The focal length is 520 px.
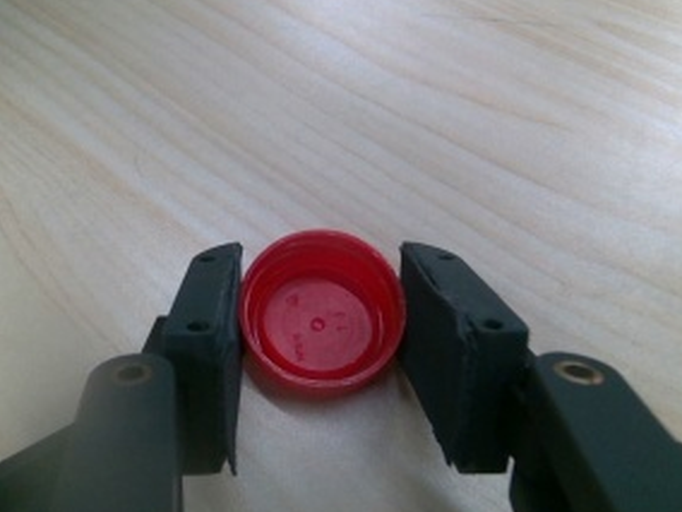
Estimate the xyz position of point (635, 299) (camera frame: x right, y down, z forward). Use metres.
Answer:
(0.065, 0.010, 0.125)

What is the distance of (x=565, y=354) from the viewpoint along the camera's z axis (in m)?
0.075

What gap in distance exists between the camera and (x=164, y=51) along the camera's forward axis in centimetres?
15.2

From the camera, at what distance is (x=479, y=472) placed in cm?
7.9

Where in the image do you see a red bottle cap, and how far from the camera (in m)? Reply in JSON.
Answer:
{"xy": [320, 328], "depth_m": 0.094}

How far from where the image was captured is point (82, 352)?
0.106 metres

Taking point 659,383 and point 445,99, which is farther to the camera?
point 445,99

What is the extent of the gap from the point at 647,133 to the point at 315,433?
120 millimetres

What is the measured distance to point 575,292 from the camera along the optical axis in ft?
0.408

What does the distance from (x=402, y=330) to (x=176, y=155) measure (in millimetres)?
79

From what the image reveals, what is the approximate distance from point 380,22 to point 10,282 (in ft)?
0.426

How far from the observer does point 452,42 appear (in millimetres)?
163

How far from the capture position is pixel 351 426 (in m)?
0.105

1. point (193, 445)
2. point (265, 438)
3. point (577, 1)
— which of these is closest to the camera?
point (193, 445)

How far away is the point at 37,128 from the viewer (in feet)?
0.438

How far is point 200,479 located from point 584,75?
0.149m

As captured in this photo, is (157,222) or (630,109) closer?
(157,222)

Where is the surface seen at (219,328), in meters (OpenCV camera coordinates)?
(-0.017, 0.010, 0.072)
